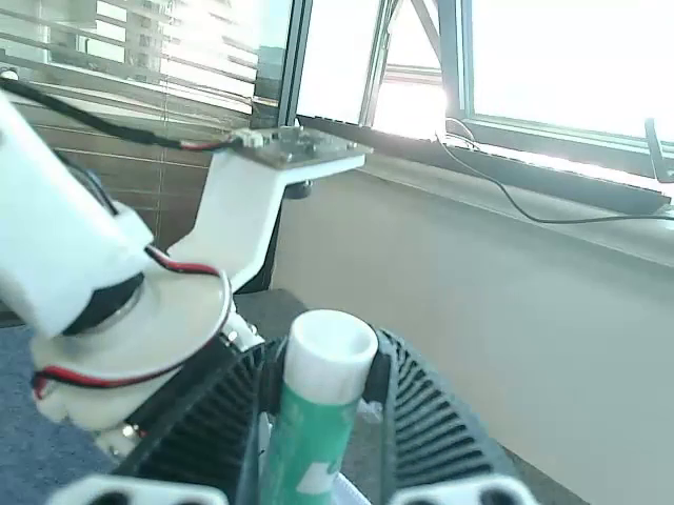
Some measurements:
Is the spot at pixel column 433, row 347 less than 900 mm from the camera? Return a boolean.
True
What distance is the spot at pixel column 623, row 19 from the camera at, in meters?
0.466 m
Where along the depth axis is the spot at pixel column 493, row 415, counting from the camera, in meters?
0.514 m
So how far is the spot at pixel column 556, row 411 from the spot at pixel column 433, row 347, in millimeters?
148 mm
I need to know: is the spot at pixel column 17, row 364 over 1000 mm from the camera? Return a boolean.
False
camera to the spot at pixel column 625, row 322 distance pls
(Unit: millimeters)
416 mm
